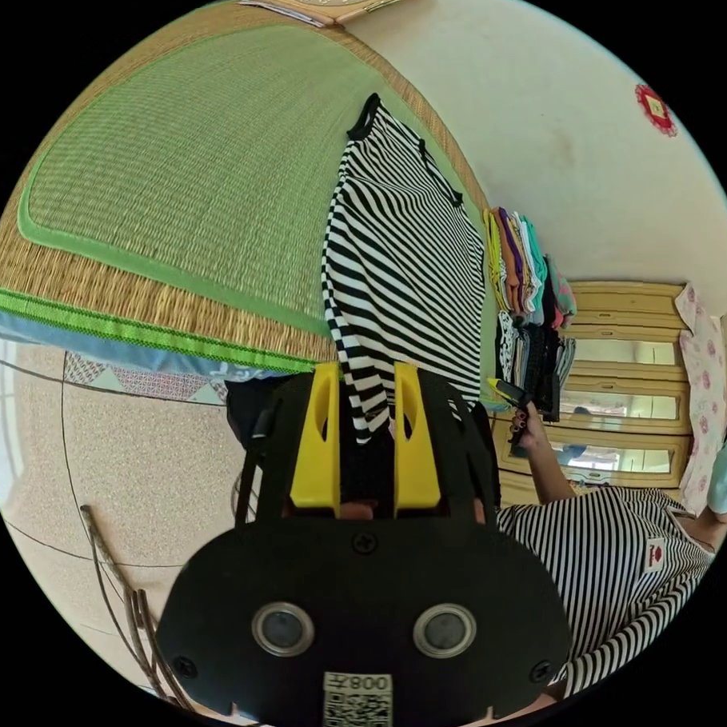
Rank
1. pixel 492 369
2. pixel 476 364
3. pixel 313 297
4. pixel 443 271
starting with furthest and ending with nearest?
pixel 492 369 → pixel 476 364 → pixel 443 271 → pixel 313 297

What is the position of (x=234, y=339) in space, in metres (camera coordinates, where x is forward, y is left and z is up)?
(0.190, 0.121, 0.024)

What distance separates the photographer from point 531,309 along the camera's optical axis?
3.224 feet

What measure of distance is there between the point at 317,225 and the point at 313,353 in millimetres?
164

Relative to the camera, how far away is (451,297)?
1.712ft

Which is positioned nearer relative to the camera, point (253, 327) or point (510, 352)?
point (253, 327)

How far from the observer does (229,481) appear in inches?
29.19

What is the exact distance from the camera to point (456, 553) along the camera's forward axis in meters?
0.042

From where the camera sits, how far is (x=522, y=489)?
1.373 m

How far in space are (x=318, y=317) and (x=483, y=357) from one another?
71.2cm

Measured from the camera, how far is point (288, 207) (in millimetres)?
222

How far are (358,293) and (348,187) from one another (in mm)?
169

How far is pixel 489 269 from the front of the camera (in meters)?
0.892

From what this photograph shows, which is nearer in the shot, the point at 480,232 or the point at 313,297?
the point at 313,297

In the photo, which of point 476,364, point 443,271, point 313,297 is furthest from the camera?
point 476,364

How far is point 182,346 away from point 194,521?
0.942 metres

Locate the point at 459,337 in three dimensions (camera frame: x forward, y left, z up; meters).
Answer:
(0.556, -0.252, 0.071)

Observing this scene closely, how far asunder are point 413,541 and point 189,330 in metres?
0.213

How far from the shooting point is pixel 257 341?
206 mm

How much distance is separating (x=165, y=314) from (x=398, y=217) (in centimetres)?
39.2

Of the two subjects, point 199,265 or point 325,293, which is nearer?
point 199,265

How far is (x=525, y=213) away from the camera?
0.964 meters

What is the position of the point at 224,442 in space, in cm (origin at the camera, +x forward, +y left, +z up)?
(74.3, 54.5, -30.3)
